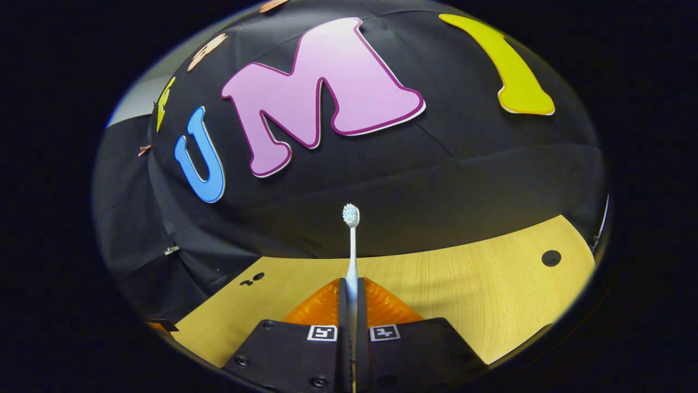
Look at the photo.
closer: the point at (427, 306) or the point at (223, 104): the point at (427, 306)
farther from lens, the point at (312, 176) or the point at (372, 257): the point at (372, 257)
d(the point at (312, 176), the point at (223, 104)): 30.5 centimetres
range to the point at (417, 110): 21.6 centimetres
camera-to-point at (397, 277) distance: 33.4 centimetres
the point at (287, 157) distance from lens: 30.9 centimetres
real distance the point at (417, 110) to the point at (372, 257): 39.4 centimetres
